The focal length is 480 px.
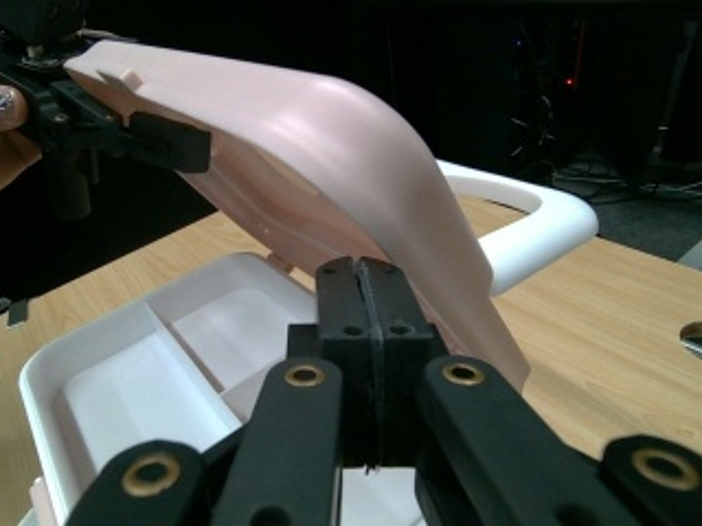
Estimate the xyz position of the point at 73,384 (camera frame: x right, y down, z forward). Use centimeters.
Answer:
(-16.5, 7.2, 27.1)

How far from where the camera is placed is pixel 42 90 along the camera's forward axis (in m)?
0.216

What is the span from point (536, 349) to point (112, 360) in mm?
317

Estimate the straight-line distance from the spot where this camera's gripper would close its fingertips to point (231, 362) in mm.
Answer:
183

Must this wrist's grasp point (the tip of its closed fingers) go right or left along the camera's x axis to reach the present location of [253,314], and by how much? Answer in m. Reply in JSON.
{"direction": "left", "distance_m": 0.064}

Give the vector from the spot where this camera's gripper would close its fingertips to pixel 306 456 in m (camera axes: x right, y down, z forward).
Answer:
(-0.006, 0.016, -0.059)

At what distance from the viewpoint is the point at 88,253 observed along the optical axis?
3.063 ft

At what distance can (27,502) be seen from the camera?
329 mm

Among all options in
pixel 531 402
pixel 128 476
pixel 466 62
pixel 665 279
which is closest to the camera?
pixel 128 476

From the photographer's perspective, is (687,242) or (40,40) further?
(687,242)

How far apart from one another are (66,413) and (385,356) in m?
0.252

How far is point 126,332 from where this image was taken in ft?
0.946

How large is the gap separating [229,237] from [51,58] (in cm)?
37.5

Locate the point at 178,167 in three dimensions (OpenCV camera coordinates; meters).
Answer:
(-0.085, -0.047, 0.229)

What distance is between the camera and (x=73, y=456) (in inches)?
9.01

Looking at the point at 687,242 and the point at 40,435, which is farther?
the point at 687,242

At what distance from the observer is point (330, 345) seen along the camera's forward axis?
0.077m

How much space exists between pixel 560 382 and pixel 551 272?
137 mm

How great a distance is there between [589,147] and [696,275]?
1.924 meters

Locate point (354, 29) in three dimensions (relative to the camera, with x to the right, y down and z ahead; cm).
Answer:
(0.8, -63.6, 129.5)

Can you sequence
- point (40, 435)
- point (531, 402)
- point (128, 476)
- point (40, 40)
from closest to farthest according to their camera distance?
1. point (128, 476)
2. point (40, 435)
3. point (40, 40)
4. point (531, 402)

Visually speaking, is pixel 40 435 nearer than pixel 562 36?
Yes

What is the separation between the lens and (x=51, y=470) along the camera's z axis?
0.195m

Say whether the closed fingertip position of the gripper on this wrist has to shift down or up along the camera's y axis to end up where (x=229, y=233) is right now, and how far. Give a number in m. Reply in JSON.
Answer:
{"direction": "up", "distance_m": 0.045}

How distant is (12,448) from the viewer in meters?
0.370

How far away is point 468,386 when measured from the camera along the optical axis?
0.067 meters

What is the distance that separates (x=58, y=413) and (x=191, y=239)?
14.93 inches
